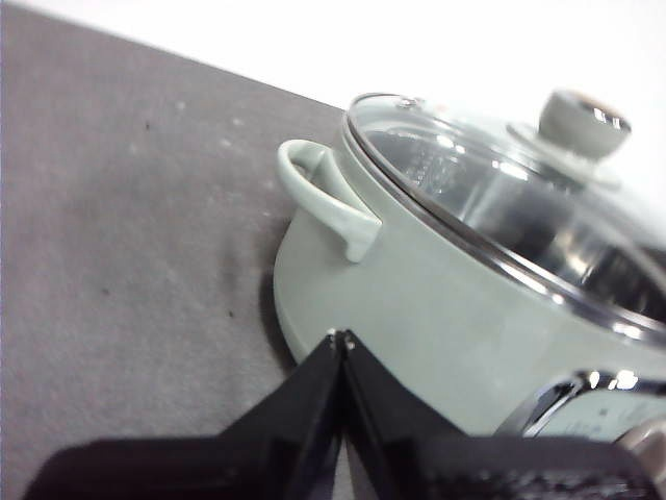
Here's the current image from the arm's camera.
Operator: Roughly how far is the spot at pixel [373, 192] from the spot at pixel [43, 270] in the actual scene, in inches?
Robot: 7.6 in
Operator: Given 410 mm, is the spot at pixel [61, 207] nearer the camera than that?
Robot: Yes
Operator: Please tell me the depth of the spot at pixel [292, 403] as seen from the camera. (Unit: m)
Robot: 0.089 m
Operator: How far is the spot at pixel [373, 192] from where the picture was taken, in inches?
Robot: 8.5 in
